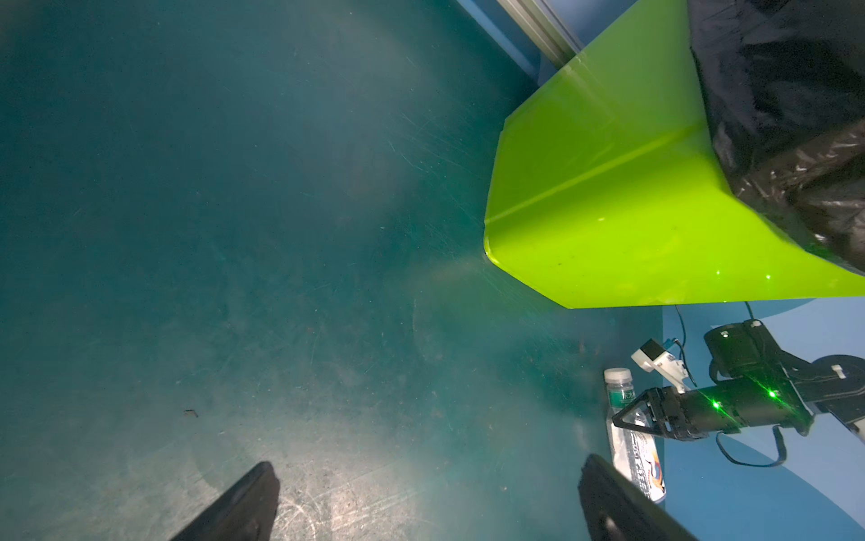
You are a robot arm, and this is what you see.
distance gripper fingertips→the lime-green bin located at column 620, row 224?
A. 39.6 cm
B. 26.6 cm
B
